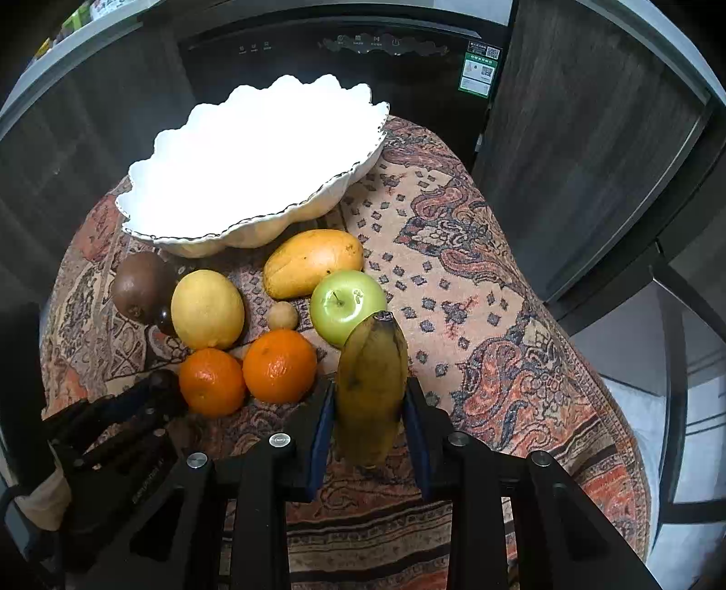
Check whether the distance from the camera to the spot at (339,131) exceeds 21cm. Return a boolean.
true
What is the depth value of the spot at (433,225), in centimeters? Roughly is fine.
24
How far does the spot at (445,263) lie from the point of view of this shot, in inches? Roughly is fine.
9
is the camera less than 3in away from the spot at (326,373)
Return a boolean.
false
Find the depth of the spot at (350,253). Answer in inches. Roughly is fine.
8
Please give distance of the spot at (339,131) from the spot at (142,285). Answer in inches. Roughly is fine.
10
